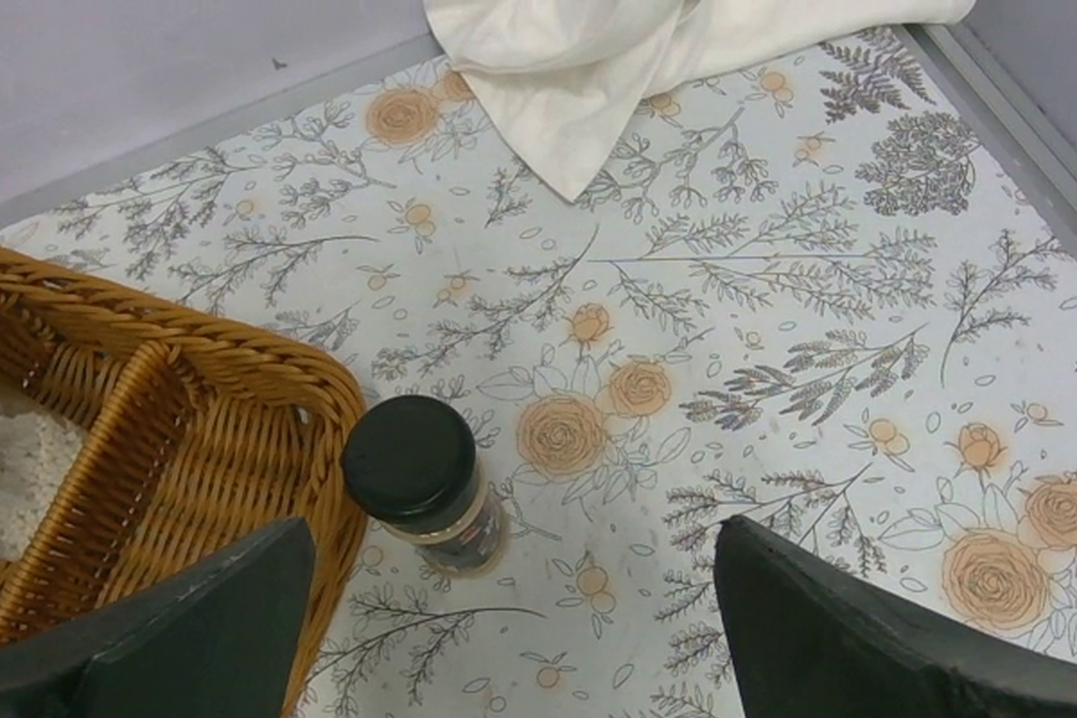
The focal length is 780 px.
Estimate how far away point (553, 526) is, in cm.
32.9
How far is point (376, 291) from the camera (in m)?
0.379
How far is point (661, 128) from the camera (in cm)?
39.4
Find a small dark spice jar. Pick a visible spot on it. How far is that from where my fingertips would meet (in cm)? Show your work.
Where the fingertips would meet: at (509, 535), depth ~ 14.9 cm
Small dark spice jar: at (419, 485), depth ~ 23.1 cm
Forward = object depth - fingertip depth = 23.1 - 14.9 = 8.2 cm
Right of the fingertips ~ -2.7 cm
Down from the fingertips ~ -0.5 cm
Straight-line distance = sqrt(forward**2 + right**2 + down**2) = sqrt(8.2**2 + (-2.7)**2 + (-0.5)**2) = 8.6 cm
